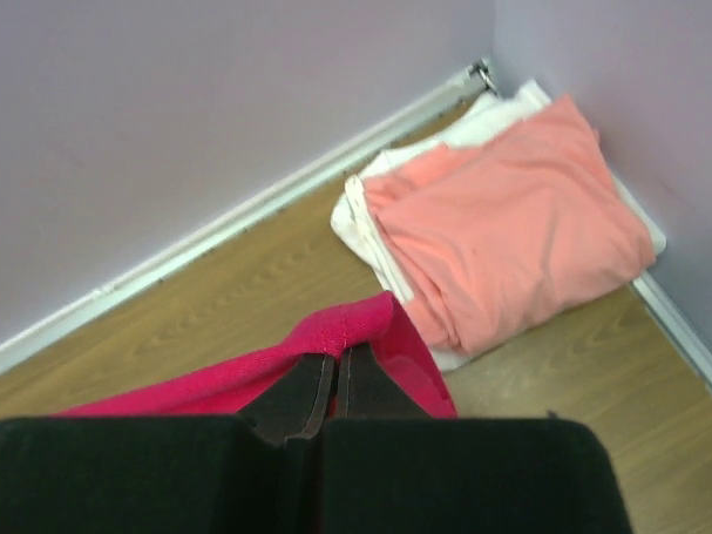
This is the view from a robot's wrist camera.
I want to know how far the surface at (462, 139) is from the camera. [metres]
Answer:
Depth: 0.492m.
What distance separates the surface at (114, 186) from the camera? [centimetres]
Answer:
It's 44.6cm away.
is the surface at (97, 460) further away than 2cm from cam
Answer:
yes
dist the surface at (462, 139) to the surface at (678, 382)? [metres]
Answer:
It's about 0.312m.
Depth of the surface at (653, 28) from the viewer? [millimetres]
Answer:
I'd say 320mm.
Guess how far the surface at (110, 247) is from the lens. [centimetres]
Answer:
I'd estimate 51.5cm.
